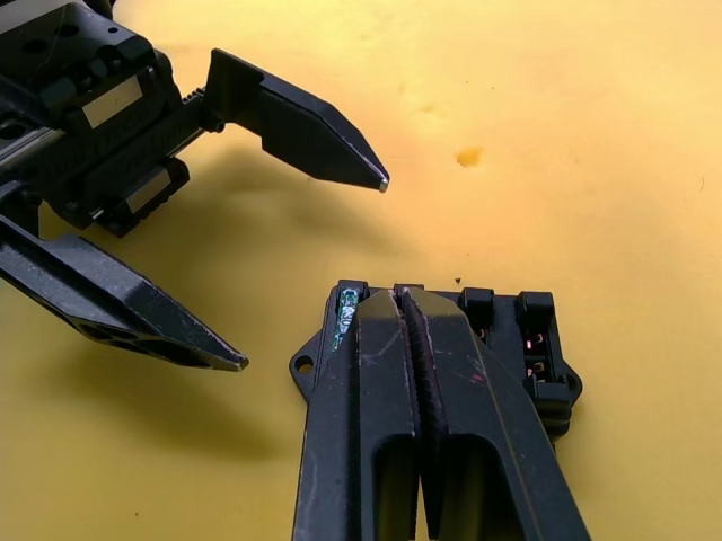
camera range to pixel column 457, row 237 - 0.17 meters
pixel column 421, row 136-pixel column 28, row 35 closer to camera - Pixel column 28, row 35
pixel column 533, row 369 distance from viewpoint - 0.13 meters
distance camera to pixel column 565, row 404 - 0.12 meters
